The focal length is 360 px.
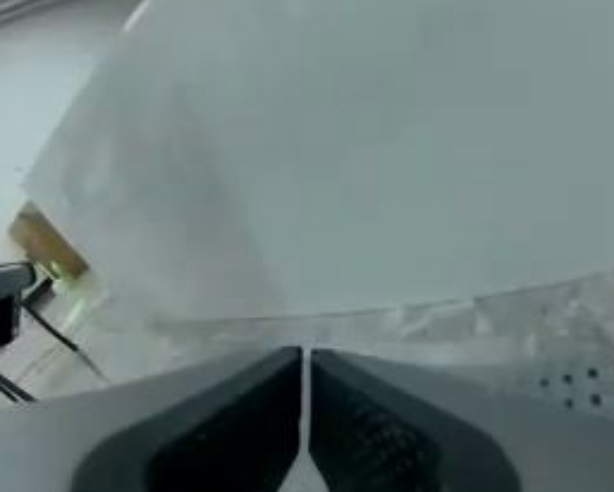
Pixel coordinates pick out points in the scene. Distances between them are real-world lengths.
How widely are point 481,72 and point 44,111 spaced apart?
3975 millimetres

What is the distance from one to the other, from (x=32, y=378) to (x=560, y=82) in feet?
6.570

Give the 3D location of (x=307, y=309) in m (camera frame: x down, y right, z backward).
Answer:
(0.121, 0.000, -0.696)

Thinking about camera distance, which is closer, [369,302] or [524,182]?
[524,182]

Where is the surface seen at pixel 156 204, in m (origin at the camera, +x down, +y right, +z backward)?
(-0.073, -0.286, -0.655)

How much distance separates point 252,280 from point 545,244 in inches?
19.77

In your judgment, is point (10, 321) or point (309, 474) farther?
point (309, 474)

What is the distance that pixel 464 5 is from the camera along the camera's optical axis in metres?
0.260

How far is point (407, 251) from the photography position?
49.6 cm

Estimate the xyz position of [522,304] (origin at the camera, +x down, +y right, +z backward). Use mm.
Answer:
(87, 290, -455)

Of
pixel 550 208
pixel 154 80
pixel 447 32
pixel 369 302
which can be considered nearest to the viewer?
pixel 447 32

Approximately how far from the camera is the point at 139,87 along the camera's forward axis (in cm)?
46.5

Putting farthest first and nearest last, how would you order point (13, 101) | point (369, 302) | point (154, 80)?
point (13, 101)
point (369, 302)
point (154, 80)

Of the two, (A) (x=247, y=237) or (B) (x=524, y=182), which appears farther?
(A) (x=247, y=237)

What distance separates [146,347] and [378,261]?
2.642 feet

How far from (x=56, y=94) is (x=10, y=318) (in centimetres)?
383.2

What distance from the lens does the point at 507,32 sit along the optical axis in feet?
0.862

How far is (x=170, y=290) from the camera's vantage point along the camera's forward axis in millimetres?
890

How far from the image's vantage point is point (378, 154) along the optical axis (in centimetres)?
40.4

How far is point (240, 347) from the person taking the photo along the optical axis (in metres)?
0.770

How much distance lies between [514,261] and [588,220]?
0.353 ft

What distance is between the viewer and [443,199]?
0.414 meters

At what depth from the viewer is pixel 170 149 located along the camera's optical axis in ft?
1.747
